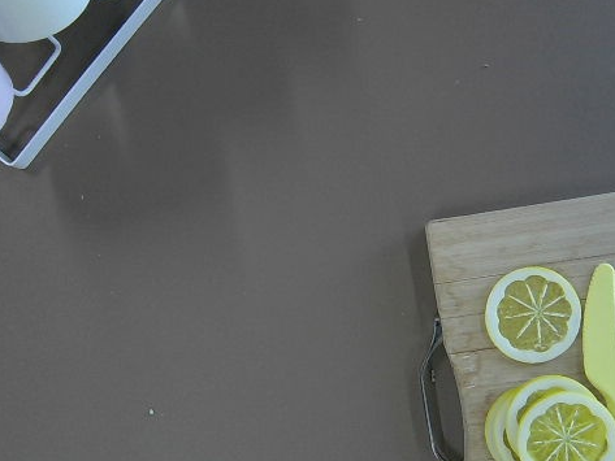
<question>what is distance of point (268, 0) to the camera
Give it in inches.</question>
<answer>Around 16.5 inches</answer>
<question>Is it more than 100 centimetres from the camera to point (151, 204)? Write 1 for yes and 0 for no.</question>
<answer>0</answer>
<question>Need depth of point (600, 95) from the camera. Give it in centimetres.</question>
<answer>Around 38.5 centimetres</answer>
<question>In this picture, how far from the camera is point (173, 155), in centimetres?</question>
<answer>Around 41.8 centimetres</answer>
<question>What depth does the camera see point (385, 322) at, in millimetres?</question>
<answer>Around 389 millimetres</answer>
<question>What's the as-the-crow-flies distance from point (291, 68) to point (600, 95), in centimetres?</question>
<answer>Around 20.4 centimetres</answer>
